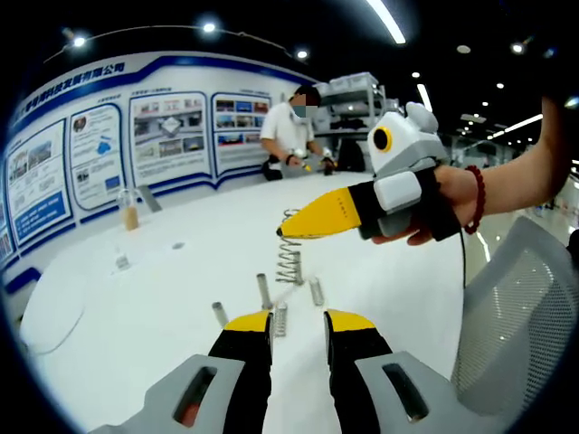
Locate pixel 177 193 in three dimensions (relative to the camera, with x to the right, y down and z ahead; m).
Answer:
(-1.323, -0.314, 1.876)

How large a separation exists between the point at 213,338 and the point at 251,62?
10.103 ft

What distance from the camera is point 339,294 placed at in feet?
0.882

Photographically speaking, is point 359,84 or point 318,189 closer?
point 318,189

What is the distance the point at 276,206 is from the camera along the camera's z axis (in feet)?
2.441

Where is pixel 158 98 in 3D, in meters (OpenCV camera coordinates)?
(-1.468, -1.338, 1.358)

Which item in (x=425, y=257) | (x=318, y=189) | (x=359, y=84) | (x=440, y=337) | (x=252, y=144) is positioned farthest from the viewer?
(x=252, y=144)

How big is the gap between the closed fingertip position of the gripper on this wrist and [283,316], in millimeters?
137

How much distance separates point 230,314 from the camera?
0.238 metres

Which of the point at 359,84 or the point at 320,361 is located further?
the point at 359,84

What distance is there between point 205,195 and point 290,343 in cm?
228.2

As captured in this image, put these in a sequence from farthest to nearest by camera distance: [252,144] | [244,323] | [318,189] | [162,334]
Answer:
[252,144] > [318,189] > [162,334] > [244,323]

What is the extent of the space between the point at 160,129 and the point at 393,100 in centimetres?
366.1

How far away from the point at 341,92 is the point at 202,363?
2.666m

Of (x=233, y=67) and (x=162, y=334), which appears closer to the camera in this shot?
(x=162, y=334)

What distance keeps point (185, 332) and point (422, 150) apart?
0.338 meters

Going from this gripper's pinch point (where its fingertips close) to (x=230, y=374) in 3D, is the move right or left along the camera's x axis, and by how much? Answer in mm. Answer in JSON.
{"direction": "left", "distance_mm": 27}

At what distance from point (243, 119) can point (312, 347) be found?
264.3cm

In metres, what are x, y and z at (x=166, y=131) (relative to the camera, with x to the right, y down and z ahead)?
(-1.381, -0.976, 1.574)

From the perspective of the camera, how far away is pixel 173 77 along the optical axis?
1.374m

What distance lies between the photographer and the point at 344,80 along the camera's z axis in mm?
1991

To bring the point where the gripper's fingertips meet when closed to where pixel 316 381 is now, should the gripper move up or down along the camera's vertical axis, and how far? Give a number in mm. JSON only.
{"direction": "down", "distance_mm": 101}

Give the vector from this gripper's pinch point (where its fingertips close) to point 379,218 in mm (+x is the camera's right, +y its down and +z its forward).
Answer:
(52, -61, 2)

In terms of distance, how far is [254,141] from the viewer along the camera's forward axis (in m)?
2.462

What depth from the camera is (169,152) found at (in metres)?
1.676

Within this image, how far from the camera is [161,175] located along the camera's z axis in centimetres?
167.7

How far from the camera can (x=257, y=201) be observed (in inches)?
33.54
